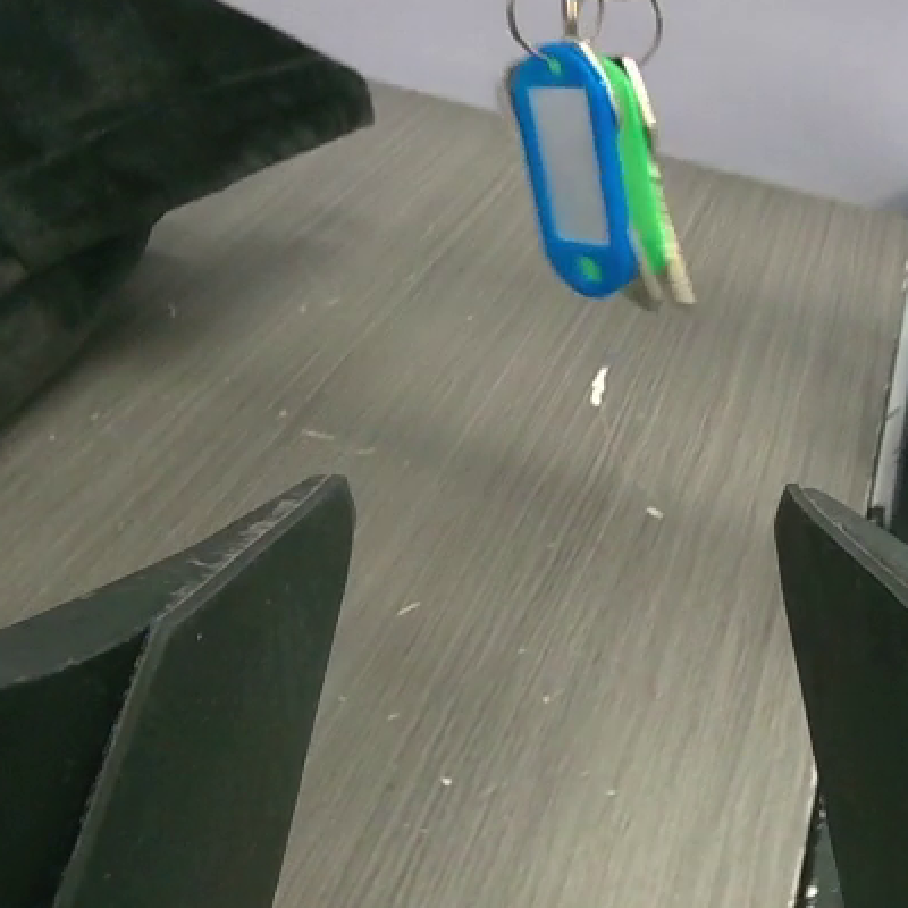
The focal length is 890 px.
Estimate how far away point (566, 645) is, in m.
0.369
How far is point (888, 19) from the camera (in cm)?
64.1
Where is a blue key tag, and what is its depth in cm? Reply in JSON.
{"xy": [561, 96], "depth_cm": 16.2}
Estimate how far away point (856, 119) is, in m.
0.694
